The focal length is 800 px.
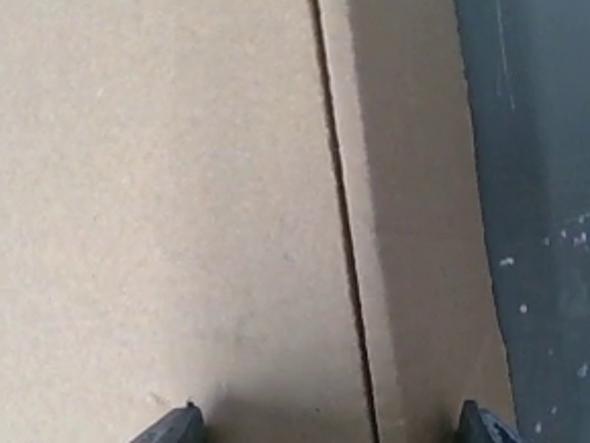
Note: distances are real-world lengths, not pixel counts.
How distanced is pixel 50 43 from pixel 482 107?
9.6 centimetres

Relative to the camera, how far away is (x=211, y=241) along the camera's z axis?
0.152 metres

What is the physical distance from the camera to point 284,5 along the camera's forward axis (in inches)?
5.74

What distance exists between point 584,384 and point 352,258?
6.9 centimetres

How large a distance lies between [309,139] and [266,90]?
13mm

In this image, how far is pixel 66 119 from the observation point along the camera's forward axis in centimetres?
17.5

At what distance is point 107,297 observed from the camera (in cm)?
16.7

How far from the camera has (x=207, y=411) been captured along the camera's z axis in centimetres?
15.1

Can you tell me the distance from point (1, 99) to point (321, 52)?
0.083m

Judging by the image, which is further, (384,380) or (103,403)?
(103,403)

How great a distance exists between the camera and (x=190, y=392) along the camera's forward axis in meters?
0.153

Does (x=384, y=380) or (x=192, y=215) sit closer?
(x=384, y=380)

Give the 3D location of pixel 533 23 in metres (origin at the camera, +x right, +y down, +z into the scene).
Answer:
(0.054, -0.044, 0.182)

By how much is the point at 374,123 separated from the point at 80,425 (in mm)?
89

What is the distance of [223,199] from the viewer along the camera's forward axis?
0.495ft

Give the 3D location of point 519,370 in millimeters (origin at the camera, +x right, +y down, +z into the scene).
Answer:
(51, 34, 177)

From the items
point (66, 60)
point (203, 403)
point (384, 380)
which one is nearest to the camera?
point (384, 380)

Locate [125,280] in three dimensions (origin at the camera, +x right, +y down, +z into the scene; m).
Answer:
(-0.034, 0.012, 0.164)

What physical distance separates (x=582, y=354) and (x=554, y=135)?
49 mm

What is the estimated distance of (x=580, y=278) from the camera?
172 mm

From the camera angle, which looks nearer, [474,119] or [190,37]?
[190,37]

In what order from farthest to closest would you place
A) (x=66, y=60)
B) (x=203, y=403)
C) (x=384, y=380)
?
1. (x=66, y=60)
2. (x=203, y=403)
3. (x=384, y=380)

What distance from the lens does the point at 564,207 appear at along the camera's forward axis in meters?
0.175
